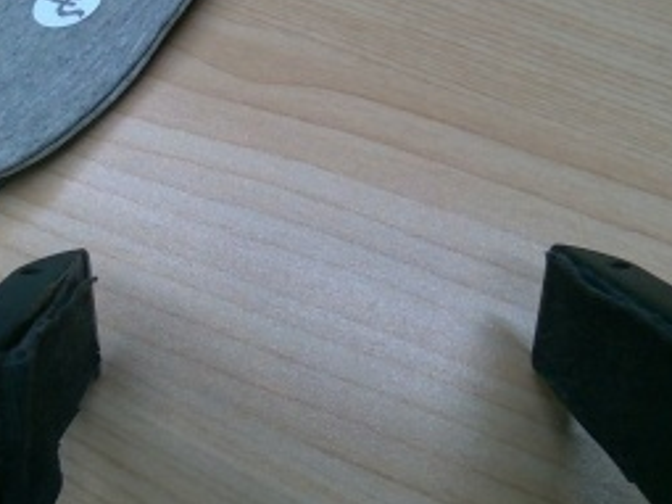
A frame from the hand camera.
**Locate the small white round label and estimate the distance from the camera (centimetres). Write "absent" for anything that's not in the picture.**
(67, 1), 14 cm

